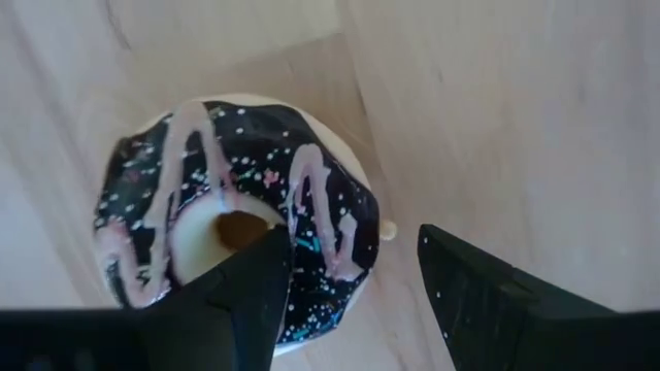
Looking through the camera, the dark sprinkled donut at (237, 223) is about 0.100 m away.
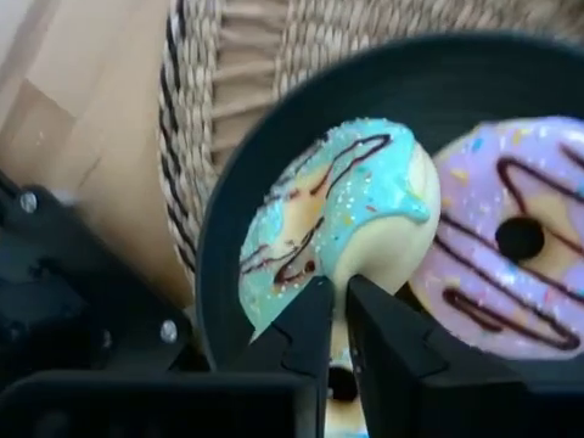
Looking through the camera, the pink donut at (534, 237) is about 0.143 m away.
